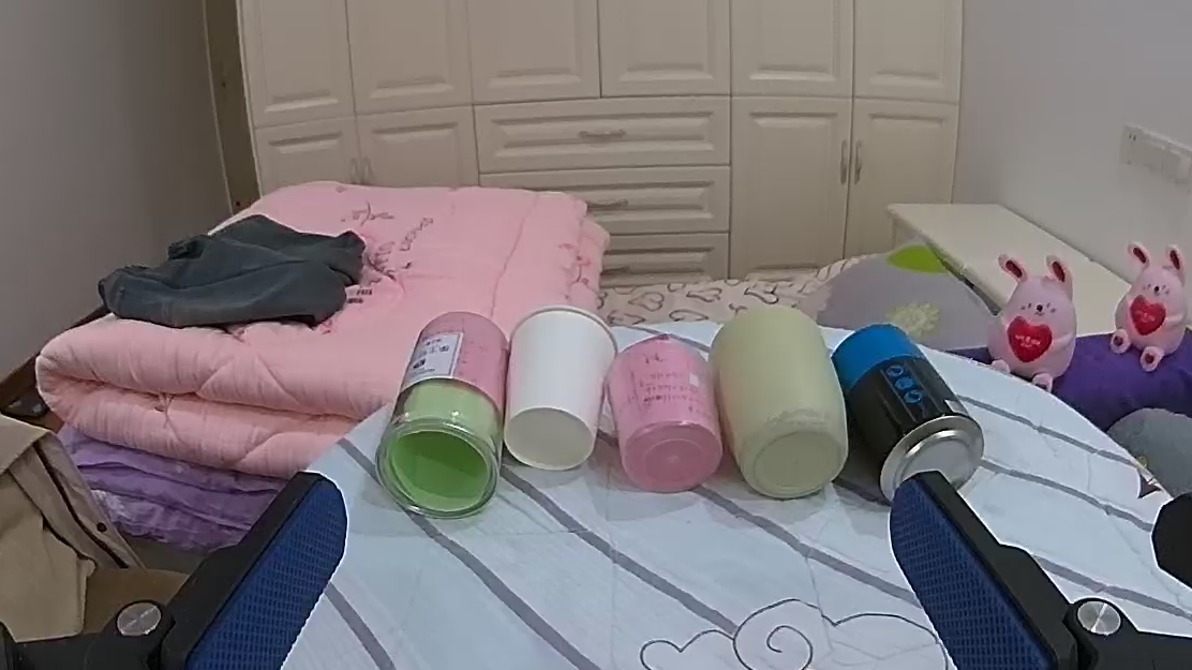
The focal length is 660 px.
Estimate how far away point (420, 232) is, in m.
1.295
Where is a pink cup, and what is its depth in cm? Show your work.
Pixel: (660, 382)
Edge pixels: (651, 339), (680, 490)
Span in pixels = √((680 − 651)² + (490 − 339)²) = 154 px
Actual span ≈ 8.9 cm
Distance from the camera = focal length × actual span ÷ span in pixels = 660 × 8.9 ÷ 154 = 38.1 cm
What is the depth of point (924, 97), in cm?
192.4
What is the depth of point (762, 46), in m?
1.882
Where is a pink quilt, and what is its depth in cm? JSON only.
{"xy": [262, 396], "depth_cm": 83.0}
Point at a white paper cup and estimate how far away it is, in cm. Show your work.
Pixel: (560, 347)
Edge pixels: (535, 467), (572, 307)
Span in pixels = √((572 − 535)² + (467 − 307)²) = 164 px
Actual span ≈ 10.5 cm
Distance from the camera = focal length × actual span ÷ span in pixels = 660 × 10.5 ÷ 164 = 42.3 cm
